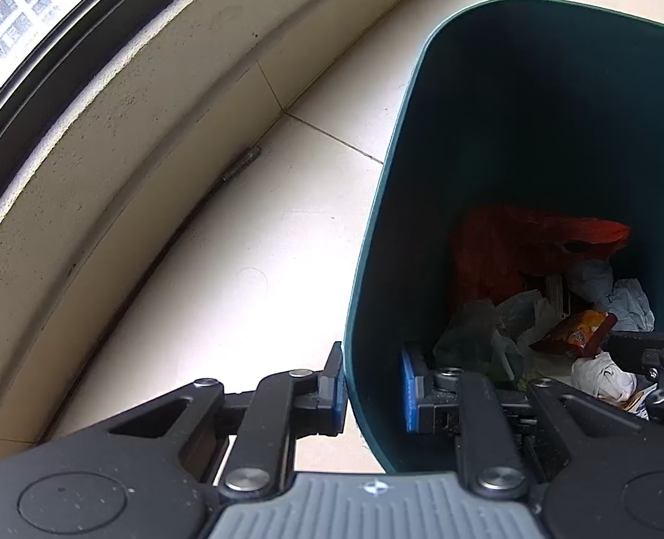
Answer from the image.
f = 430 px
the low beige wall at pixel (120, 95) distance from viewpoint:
35.5 centimeters
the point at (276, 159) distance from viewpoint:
50.4 centimeters
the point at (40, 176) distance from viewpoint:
32.7 centimeters
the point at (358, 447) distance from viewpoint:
36.8 centimeters
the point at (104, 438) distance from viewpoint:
7.0 centimeters
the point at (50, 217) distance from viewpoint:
35.5 centimeters
